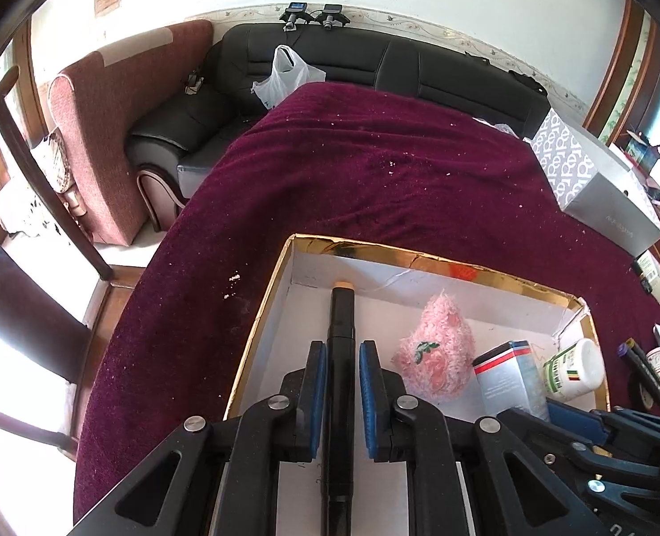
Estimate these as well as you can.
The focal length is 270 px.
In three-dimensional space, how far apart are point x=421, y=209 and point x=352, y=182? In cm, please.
around 6.6 centimeters
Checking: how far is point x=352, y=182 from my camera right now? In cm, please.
around 23.8 centimeters
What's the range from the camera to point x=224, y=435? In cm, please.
around 6.5 centimeters
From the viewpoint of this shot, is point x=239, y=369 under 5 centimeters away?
no
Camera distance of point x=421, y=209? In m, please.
around 0.229 meters
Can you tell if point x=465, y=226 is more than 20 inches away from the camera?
no
